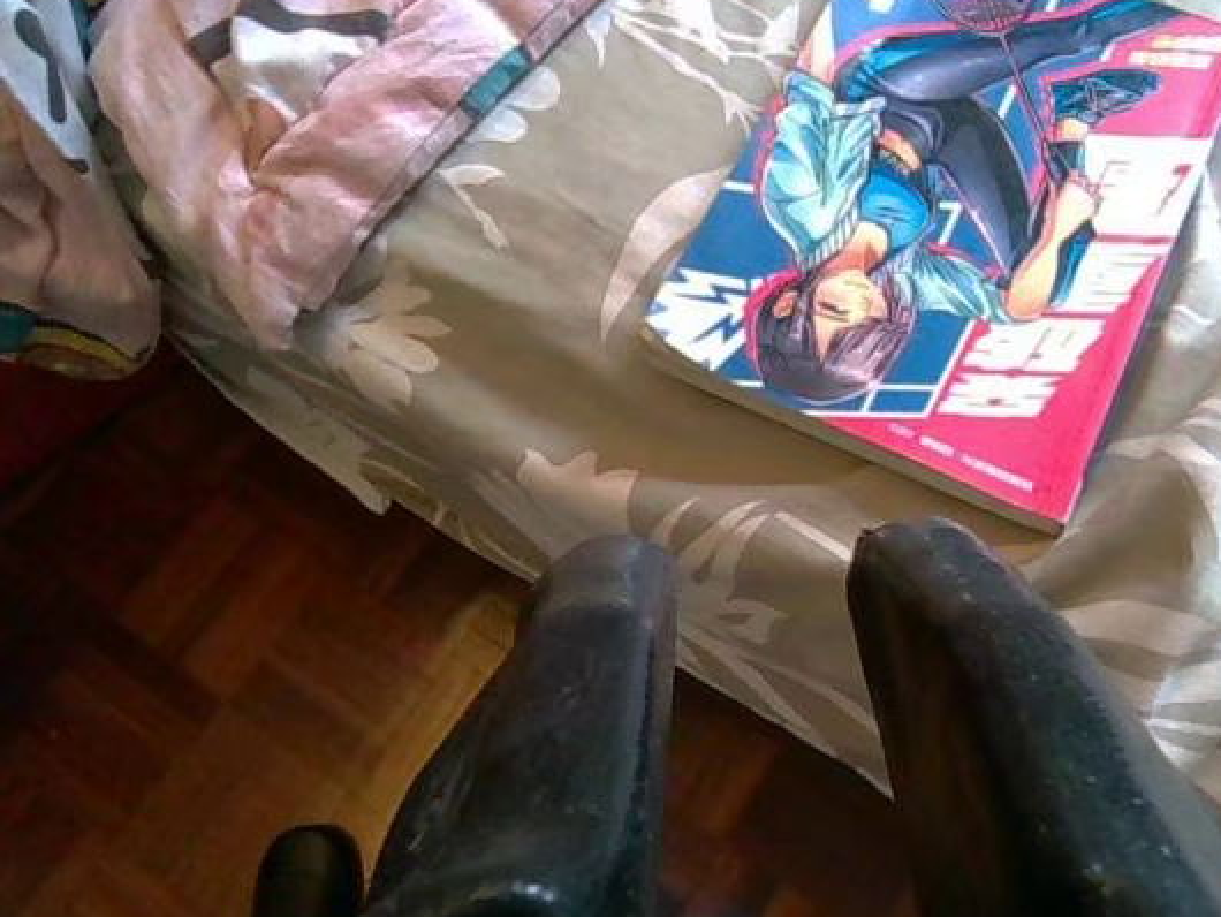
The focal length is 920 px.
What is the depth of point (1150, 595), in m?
0.285
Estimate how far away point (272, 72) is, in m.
0.321
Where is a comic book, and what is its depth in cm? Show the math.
Location: (918, 275)
Edge pixels: (757, 131), (1154, 285)
Apparent size = sqrt((1154 - 757)^2 + (285 - 131)^2) = 426 px
True size: about 14.5 cm
Depth = focal length * true size / apparent size = 920 * 14.5 / 426 = 31.3 cm
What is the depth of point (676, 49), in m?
0.337
